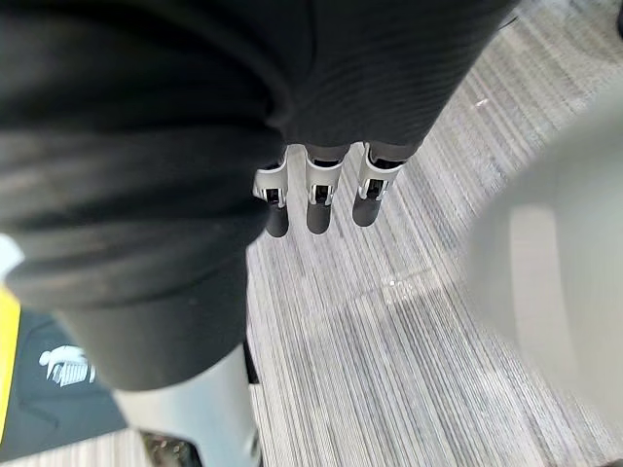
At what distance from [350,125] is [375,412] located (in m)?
0.629

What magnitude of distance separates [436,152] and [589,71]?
0.271 meters

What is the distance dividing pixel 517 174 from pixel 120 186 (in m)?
0.644

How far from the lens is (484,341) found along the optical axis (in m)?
0.504

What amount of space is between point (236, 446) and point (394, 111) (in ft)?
0.290

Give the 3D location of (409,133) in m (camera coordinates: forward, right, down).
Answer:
(0.082, 0.030, -0.031)

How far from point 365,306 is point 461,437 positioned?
270mm

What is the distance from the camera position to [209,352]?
63mm

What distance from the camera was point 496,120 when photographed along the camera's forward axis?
22.11 inches

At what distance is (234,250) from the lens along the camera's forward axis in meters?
0.061

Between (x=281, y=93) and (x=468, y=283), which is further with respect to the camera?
(x=468, y=283)

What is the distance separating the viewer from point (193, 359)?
0.061 m

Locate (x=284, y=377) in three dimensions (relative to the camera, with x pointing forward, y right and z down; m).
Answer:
(0.700, -0.044, 0.315)

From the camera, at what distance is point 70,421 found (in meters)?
0.561

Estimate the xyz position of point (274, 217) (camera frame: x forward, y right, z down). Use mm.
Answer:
(149, -15, -14)

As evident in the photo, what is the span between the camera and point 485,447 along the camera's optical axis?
47.3 cm

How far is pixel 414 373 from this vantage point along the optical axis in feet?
1.812

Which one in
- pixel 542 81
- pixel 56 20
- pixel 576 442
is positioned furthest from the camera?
pixel 542 81

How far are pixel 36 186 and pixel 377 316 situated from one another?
62.1cm

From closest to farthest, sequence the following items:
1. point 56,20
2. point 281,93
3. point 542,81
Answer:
1. point 56,20
2. point 281,93
3. point 542,81

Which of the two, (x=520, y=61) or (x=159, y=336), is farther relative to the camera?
(x=520, y=61)

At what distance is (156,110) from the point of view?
4.3cm

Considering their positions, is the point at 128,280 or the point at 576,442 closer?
the point at 128,280
